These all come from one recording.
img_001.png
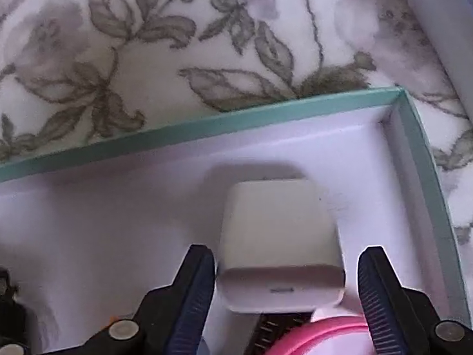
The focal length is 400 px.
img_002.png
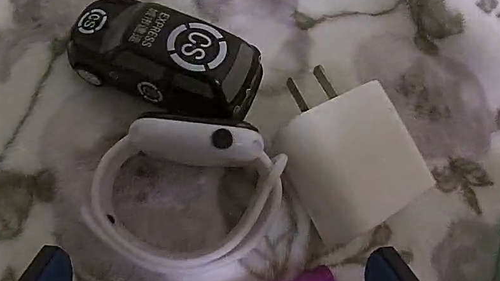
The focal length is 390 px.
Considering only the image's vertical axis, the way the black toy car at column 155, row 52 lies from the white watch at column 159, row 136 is up.
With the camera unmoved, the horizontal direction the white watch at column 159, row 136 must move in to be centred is right.
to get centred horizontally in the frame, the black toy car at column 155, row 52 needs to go right.
